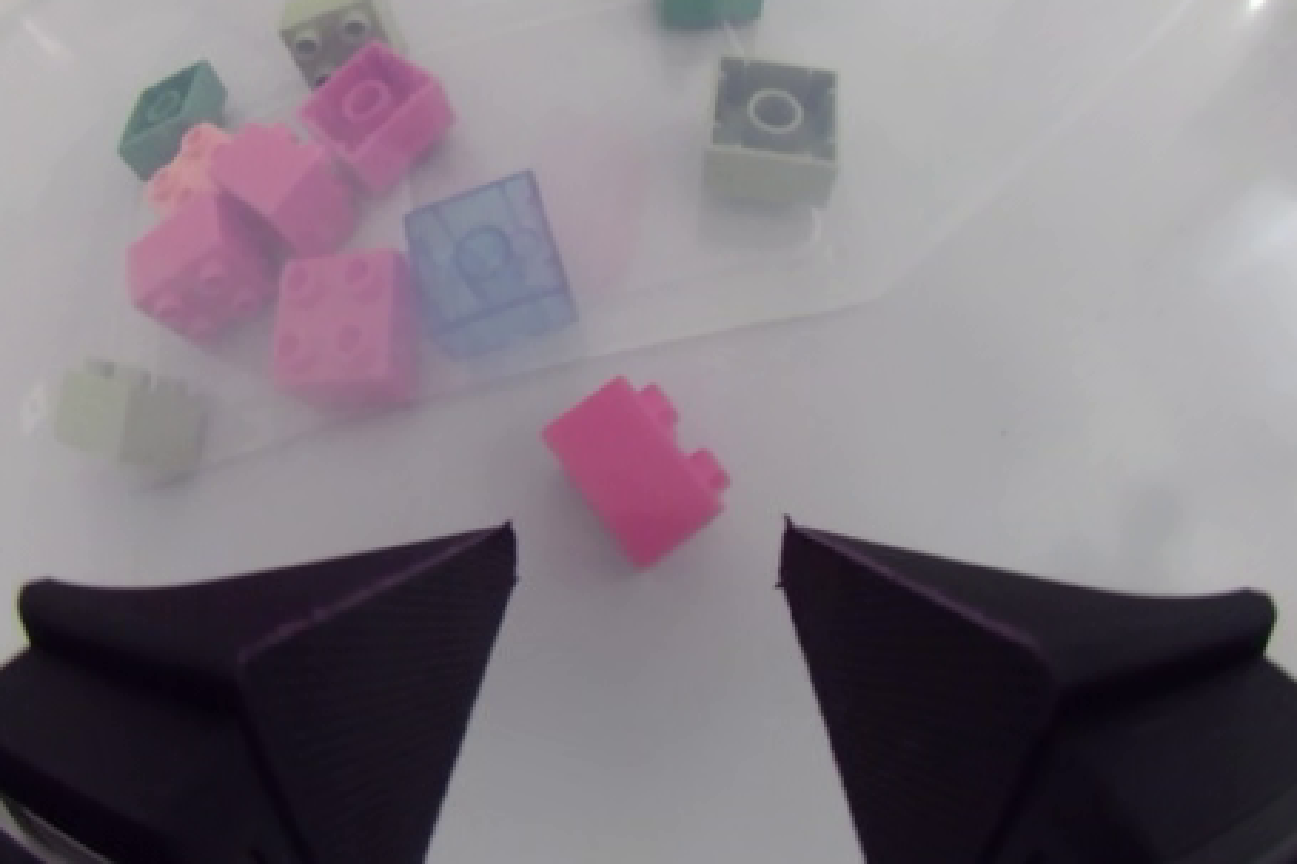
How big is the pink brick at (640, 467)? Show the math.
True size ≈ 3.0 cm
Edge pixels: (589, 397), (690, 535)
Size in pixels = √((690 - 589)² + (535 - 397)²) = 171 px
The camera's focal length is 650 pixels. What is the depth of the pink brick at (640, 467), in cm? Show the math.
Distance = focal length × true size / size in pixels = 650 × 3.0 / 171 = 11.4 cm
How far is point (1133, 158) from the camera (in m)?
0.17
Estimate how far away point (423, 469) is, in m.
0.14
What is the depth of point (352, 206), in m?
0.15
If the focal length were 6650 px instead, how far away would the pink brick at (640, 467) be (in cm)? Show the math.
Distance = focal length × true size / size in pixels = 6650 × 3.0 / 171 = 116.7 cm
